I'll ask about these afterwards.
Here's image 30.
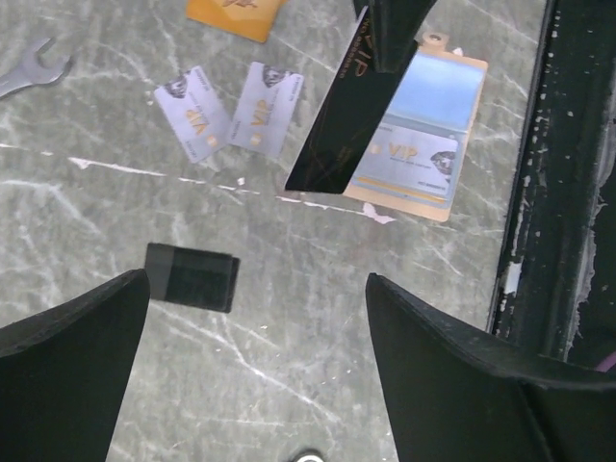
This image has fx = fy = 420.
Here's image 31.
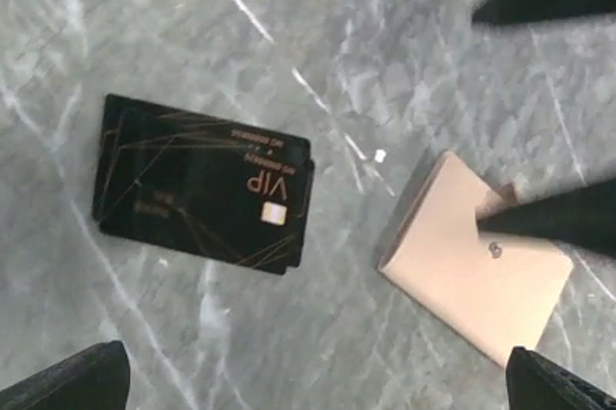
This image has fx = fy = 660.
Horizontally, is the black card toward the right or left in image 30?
Left

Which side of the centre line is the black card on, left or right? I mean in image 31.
Left

